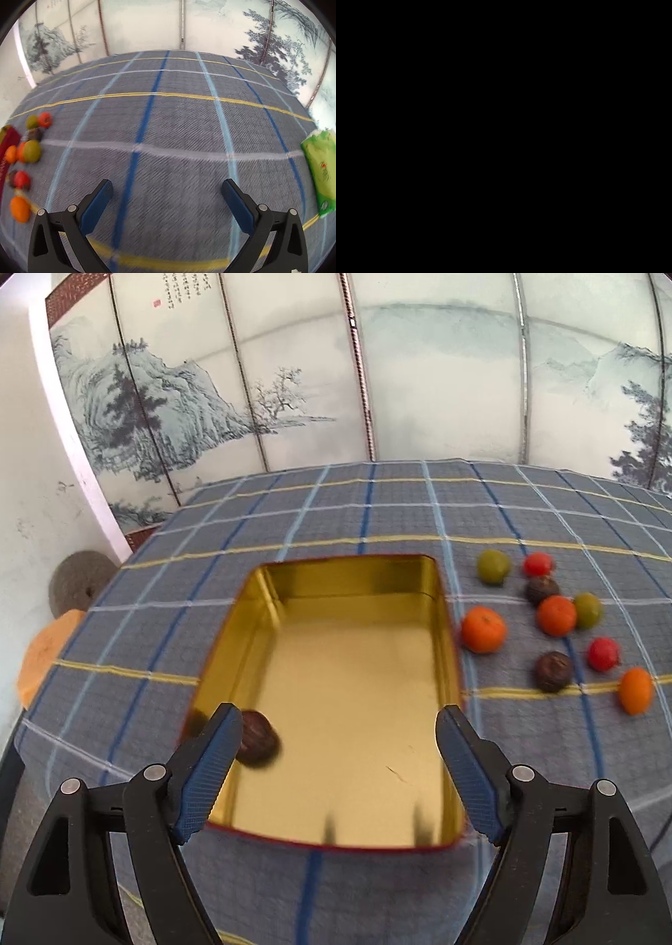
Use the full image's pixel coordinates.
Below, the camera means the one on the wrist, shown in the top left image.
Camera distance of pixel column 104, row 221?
Around 9.2 centimetres.
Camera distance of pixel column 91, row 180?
Around 11.5 centimetres.
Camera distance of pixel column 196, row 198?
Around 10.8 centimetres.
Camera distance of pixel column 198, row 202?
Around 10.5 centimetres.
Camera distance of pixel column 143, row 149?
Around 13.7 centimetres.
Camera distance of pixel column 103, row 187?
Around 9.0 centimetres.
